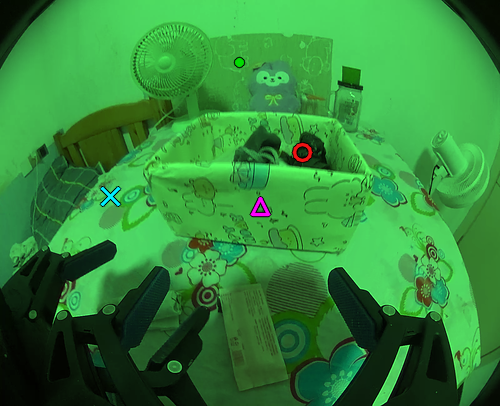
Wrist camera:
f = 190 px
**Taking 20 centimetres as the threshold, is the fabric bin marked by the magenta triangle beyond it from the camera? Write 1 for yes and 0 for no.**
0

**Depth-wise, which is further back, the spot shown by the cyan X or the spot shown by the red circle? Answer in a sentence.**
Between the spot shown by the cyan X and the spot shown by the red circle, the more distant from the lens is the spot shown by the cyan X.

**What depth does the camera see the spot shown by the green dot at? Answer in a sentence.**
The distance from the camera to the spot shown by the green dot comes out to 47.3 centimetres.

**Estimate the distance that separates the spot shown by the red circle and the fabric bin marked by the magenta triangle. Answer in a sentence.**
The 3D distance between the spot shown by the red circle and the fabric bin marked by the magenta triangle comes to 9.6 centimetres.

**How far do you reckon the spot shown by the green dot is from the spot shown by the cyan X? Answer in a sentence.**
Measured point to point, the spot shown by the green dot and the spot shown by the cyan X are 53.6 centimetres apart.

